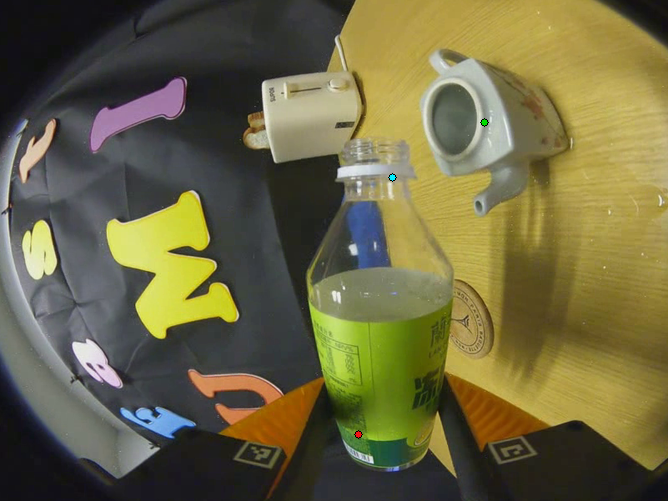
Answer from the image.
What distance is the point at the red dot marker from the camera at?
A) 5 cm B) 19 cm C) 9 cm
C) 9 cm
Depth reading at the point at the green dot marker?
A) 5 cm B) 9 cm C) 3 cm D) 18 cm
B) 9 cm
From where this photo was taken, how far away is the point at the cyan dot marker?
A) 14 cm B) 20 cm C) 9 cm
C) 9 cm
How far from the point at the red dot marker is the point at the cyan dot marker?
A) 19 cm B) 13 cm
B) 13 cm
